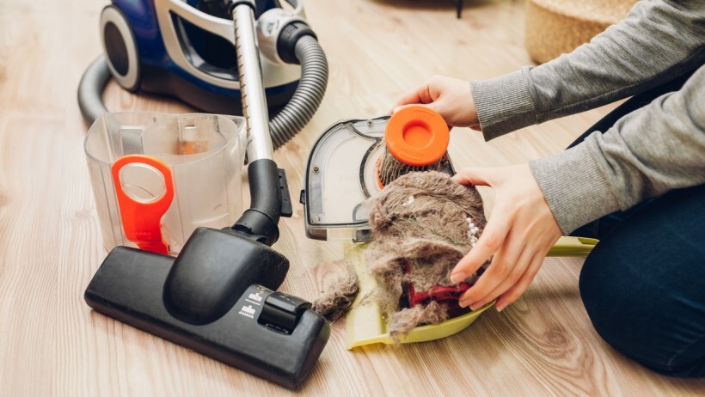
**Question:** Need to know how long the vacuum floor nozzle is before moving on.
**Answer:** About 250 millimetres

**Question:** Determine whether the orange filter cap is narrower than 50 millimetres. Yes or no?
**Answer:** No

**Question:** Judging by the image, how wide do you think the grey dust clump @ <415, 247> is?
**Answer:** About 125 millimetres

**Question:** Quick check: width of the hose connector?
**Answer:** About 56 millimetres

